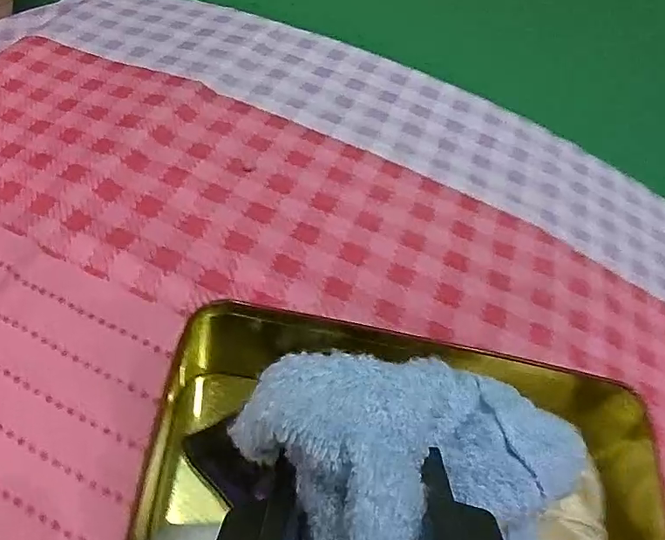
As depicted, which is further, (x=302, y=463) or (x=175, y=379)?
(x=175, y=379)

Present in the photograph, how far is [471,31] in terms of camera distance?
0.381 m

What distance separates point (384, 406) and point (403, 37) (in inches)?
14.42

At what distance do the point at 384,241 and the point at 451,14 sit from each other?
22.1 cm

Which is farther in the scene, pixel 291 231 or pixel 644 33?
pixel 644 33

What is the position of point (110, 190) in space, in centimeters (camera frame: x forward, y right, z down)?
(25.6, -11.3, -4.2)

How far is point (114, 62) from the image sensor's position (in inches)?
13.26

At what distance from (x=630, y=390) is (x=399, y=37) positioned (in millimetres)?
328

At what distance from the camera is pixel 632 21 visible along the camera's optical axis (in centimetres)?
32.9

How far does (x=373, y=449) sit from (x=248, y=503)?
26 millimetres

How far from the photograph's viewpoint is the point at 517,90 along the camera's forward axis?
399 millimetres

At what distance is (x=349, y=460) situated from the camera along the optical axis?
9.8cm

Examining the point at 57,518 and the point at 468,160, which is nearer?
the point at 57,518

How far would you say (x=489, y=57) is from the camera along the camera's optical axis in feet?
1.280

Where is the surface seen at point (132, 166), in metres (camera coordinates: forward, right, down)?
(0.270, -0.106, -0.057)

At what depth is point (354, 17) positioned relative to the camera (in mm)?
404

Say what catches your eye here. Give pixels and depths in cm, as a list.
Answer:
- open gold tin box (636, 431): 17.7 cm
- fluffy light blue cloth (390, 457): 10.0 cm

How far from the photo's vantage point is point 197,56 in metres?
0.359
